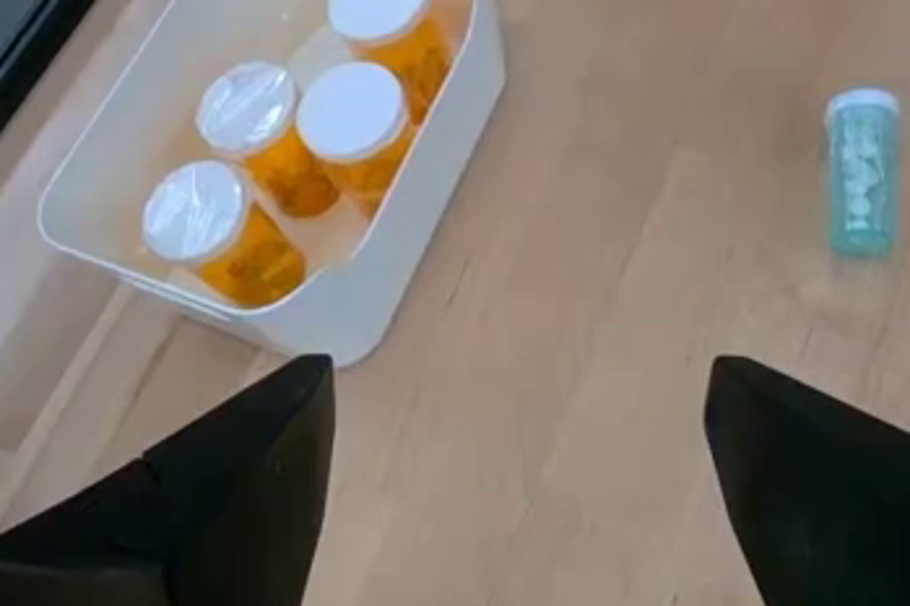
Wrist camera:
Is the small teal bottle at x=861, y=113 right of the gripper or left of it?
Right.
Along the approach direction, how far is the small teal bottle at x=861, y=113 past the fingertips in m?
About 0.238 m.
